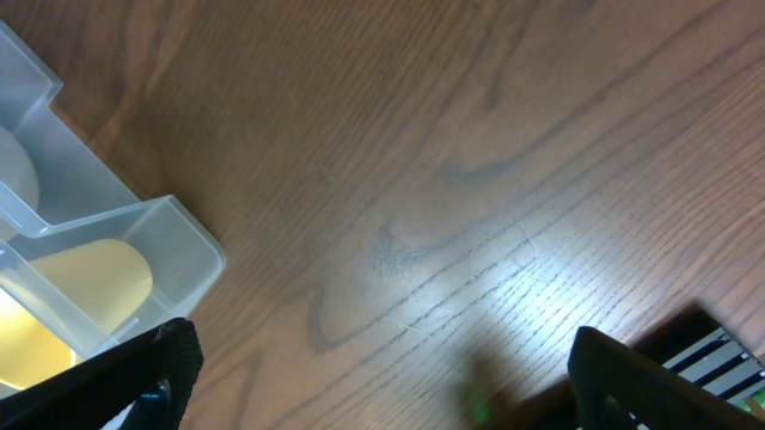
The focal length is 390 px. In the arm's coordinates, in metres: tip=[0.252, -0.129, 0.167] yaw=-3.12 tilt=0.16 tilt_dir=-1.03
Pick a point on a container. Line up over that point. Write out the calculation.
Container: at (86, 213)
Going straight down, the gripper lands at: (401, 191)
Error right in the picture: about -0.241 m
Error up in the picture: about -0.025 m
Picture right, in the arm's axes = (cos(yaw), sin(yaw)) = (cos(-3.12), sin(-3.12)) = (-1.000, -0.022)
Picture up, in the arm's axes = (-sin(yaw), cos(yaw)) = (0.022, -1.000)
Move = error right * picture right + error up * picture up = -0.241 * (-1.000, -0.022) + (-0.025) * (0.022, -1.000) = (0.240, 0.030) m
Goal = tip + move = (0.252, -0.129) + (0.240, 0.030) = (0.492, -0.099) m
Distance to move = sqrt(0.240^2 + 0.030^2) = 0.242 m
Lined up before moving (within 0.02 m)? 0.242 >= 0.02, so no
